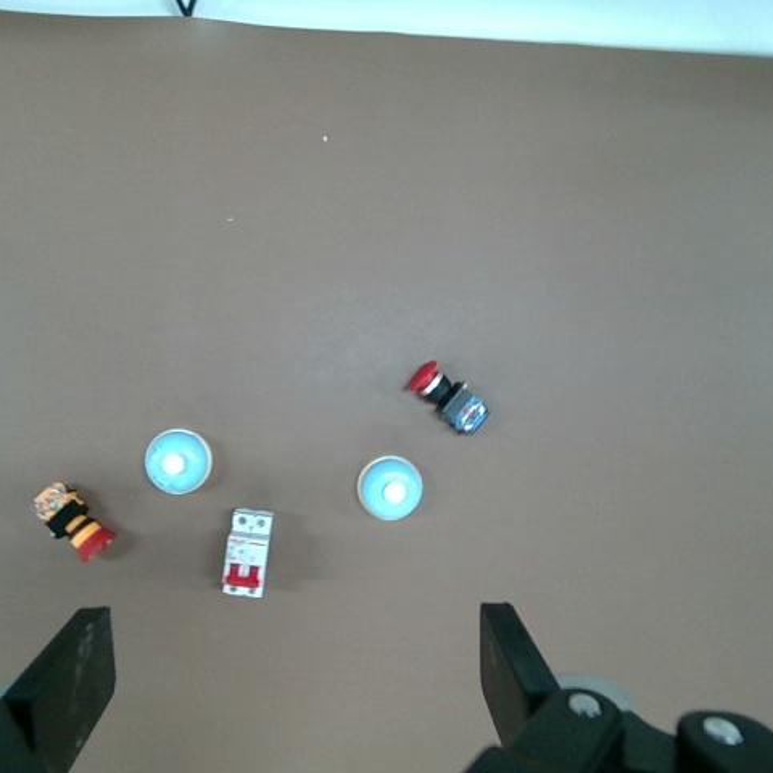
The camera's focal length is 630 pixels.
Q1. How much approach distance remains between the fingertips and the white breaker?
[A] 40.9 centimeters [B] 82.0 centimeters
A1. A

Q2. Based on this wrist cam shot, is the white breaker left of where the TCP is now?
[A] Yes [B] No
A2. A

